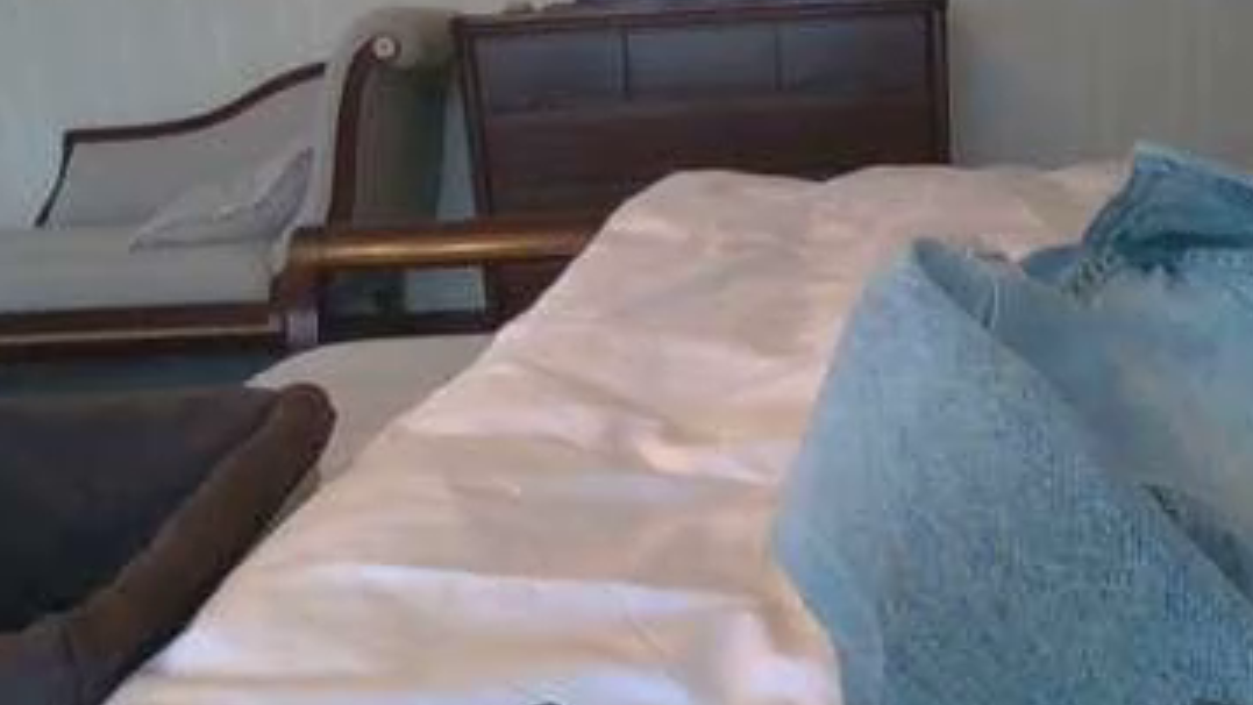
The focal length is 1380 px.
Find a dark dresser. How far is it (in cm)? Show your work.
Pixel: (595, 99)
Endpoints: (464, 117), (945, 89)
Apparent size = √((945 - 464)² + (117 - 89)²) = 482 px
Physical size ≈ 113.0 cm
Depth = focal length · physical size / apparent size = 1380 · 113.0 / 482 = 323.5 cm
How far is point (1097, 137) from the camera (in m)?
3.72
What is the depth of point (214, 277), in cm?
306.2
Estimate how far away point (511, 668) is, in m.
0.45
